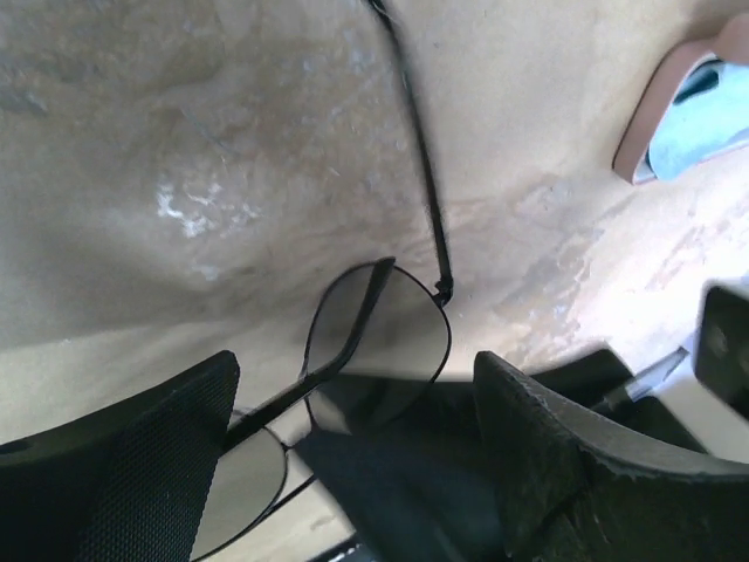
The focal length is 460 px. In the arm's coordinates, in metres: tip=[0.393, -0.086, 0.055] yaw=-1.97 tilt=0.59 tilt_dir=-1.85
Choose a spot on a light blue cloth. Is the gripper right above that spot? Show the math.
Light blue cloth: at (706, 120)
Where the gripper would land: (300, 290)
Gap right in the image ≈ 0.243 m
Gap up in the image ≈ 0.015 m
Image right, in the arm's axes = (cos(yaw), sin(yaw)) = (cos(-1.97), sin(-1.97)) = (-0.389, -0.921)
Image up, in the arm's axes = (-sin(yaw), cos(yaw)) = (0.921, -0.389)
Move = gap right × image right + gap up × image up = 0.243 × (-0.389, -0.921) + 0.015 × (0.921, -0.389) = (-0.081, -0.230) m
New position = tip + move = (0.393, -0.086) + (-0.081, -0.230) = (0.312, -0.316) m
Length of the move = √((-0.081)² + (-0.230)²) = 0.244 m
Lined up (within 0.02 m)? 0.244 ≥ 0.02, so no
